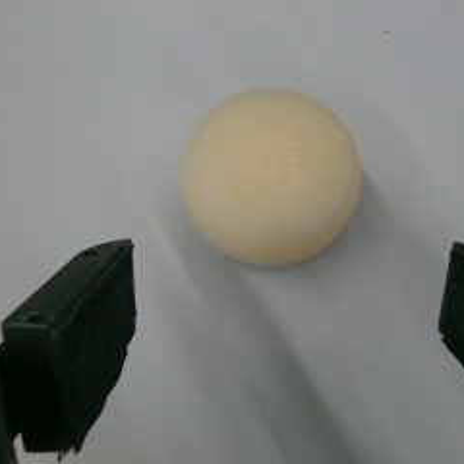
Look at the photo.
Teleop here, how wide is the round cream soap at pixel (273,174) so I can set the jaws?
67 mm

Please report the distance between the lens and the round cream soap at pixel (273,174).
145 mm

